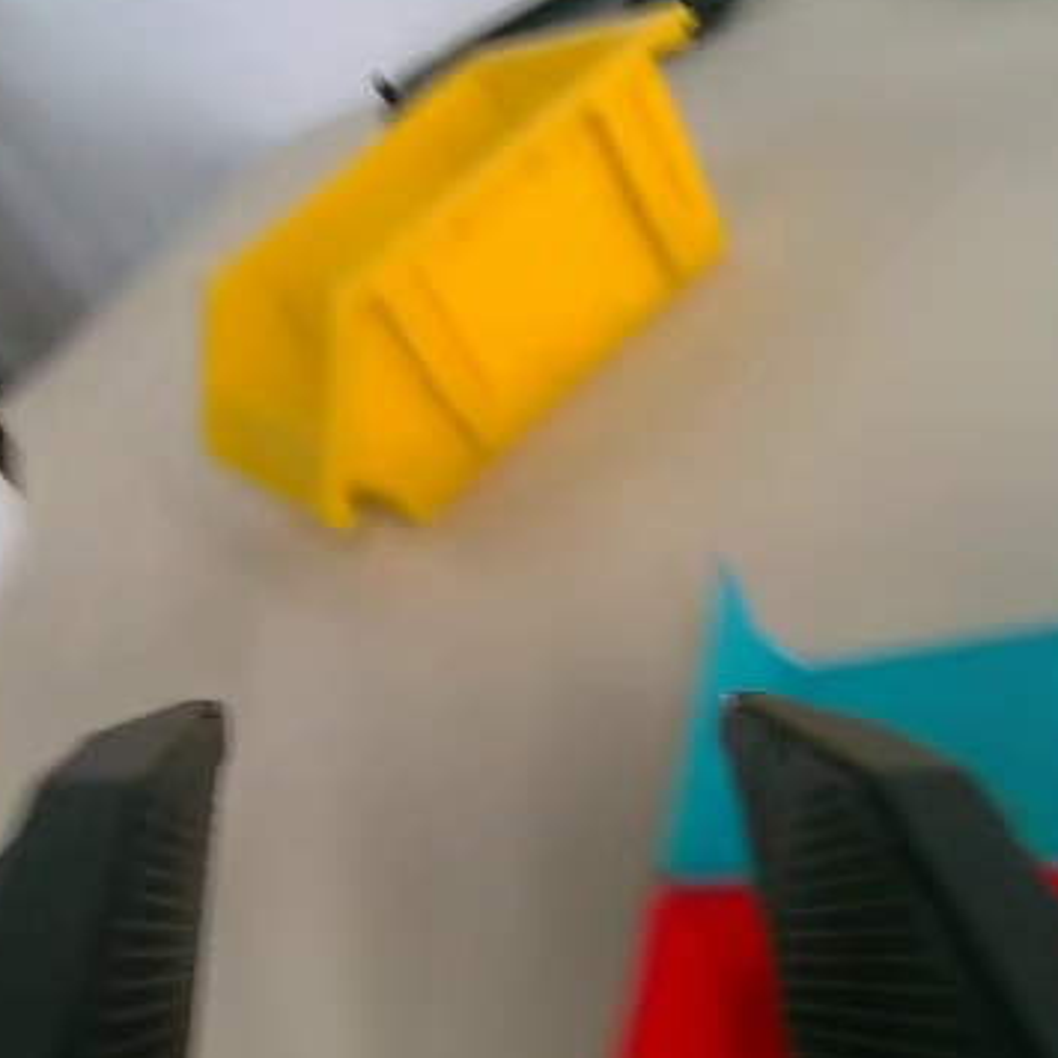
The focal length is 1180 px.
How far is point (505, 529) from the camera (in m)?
0.35
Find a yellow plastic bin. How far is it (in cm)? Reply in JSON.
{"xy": [529, 216], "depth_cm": 34.9}
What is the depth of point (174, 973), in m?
0.08
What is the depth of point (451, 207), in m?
0.33
